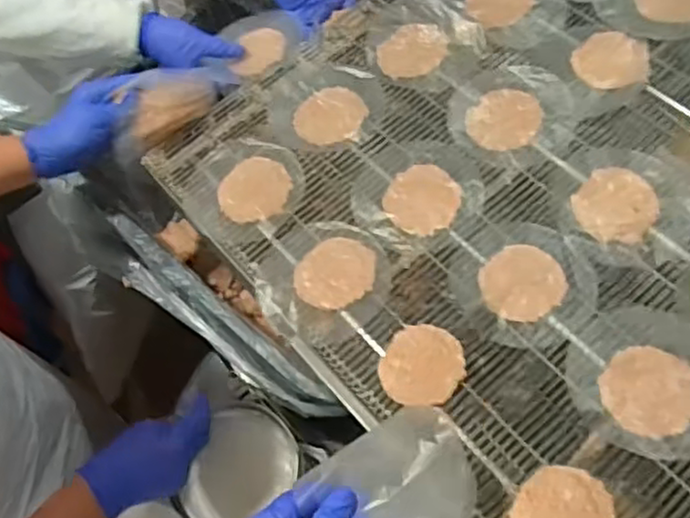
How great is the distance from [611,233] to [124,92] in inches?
19.90

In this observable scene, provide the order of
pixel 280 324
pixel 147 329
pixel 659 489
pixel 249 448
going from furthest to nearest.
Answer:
pixel 147 329 → pixel 249 448 → pixel 280 324 → pixel 659 489

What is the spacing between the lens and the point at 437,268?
66.0cm

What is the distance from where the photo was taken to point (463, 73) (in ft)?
2.486

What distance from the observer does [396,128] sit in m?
0.730

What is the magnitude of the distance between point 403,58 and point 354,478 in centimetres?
46.2

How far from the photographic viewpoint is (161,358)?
1271mm

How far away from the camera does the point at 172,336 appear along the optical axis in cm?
127.7

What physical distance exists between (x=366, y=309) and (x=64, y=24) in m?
0.473

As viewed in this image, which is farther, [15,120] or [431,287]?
[15,120]

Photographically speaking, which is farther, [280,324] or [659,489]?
[280,324]

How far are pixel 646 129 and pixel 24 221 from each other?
82.6 cm

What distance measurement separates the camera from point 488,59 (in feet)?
2.514

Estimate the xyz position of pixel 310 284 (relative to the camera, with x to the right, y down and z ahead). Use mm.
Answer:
(-33, 23, 655)

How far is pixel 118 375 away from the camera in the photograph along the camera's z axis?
4.079 feet

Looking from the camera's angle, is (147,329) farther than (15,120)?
Yes

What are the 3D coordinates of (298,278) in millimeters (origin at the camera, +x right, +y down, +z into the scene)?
(-44, 18, 660)

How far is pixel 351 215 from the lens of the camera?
2.264ft

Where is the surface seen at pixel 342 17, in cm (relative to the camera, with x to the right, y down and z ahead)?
(-0.4, -28.8, 84.1)

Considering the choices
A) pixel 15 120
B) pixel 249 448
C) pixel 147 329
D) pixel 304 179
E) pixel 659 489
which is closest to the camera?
pixel 659 489

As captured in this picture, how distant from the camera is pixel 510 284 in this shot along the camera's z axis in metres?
0.644

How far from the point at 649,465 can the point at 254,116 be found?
49.2 centimetres

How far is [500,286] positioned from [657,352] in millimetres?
133
